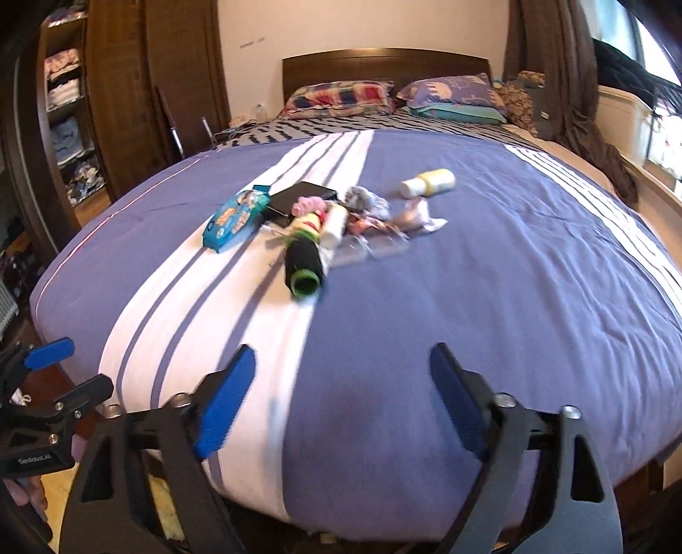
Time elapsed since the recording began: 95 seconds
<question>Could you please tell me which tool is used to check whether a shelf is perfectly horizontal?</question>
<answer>A spirit level</answer>
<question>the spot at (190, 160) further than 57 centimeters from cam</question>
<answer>Yes</answer>
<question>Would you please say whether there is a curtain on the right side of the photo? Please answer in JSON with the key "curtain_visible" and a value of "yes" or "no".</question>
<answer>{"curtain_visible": "yes"}</answer>
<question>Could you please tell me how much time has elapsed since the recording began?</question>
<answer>95 seconds have elapsed since the recording began.</answer>
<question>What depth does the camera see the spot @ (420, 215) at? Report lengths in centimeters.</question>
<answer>22.5 centimeters</answer>
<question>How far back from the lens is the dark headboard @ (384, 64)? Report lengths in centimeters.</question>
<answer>127.8 centimeters</answer>
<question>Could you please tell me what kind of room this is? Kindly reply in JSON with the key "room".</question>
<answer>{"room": "bedroom"}</answer>
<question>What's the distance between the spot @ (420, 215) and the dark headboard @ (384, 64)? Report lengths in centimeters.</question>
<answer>173.7 centimeters</answer>
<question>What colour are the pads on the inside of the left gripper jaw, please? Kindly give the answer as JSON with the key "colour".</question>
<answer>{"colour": "blue"}</answer>
